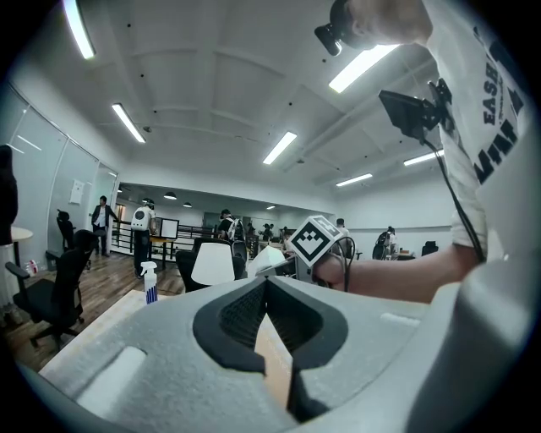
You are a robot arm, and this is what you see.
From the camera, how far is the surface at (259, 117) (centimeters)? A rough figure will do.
252cm
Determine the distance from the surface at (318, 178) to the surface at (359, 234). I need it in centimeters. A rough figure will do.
266cm
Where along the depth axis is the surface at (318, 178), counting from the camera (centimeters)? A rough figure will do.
471cm
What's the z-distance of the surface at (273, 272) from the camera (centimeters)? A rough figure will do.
26cm
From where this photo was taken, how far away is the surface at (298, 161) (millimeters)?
2838mm
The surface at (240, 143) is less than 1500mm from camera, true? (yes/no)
no
